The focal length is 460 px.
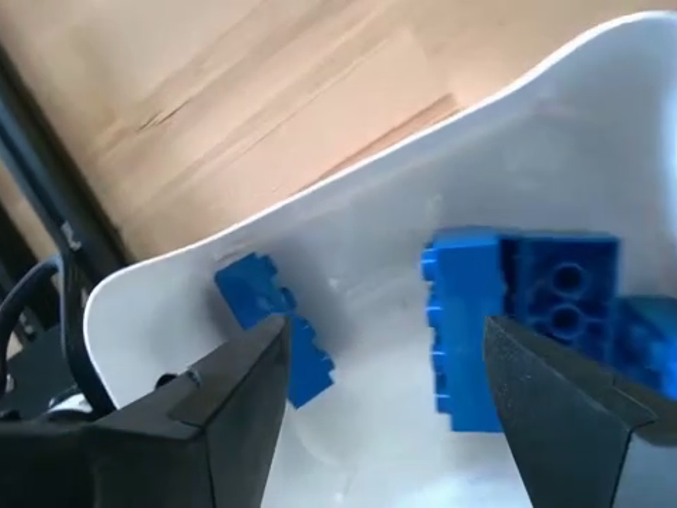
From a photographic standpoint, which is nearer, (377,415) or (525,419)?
(525,419)

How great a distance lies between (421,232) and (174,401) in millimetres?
146

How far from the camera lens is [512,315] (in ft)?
0.54

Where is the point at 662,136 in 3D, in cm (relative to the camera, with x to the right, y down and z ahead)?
(11.7, -4.3, 16.1)

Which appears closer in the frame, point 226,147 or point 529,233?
point 529,233

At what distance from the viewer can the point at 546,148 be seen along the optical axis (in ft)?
0.58

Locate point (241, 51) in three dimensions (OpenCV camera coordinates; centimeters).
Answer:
(-4.2, -8.9, 20.2)

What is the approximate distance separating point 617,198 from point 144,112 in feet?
0.69

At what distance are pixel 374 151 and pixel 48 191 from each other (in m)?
0.16

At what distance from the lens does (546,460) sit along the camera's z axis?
78 mm

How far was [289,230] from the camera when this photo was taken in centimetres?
21.2

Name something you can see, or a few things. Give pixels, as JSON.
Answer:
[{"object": "white bin", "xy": [604, 85]}]

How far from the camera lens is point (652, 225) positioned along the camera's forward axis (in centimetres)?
17.2

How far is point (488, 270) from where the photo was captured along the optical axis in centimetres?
13.6

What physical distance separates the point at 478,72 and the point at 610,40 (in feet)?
0.25

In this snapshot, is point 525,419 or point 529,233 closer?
point 525,419

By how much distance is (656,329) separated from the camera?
0.14m

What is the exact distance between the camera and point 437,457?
0.21 metres
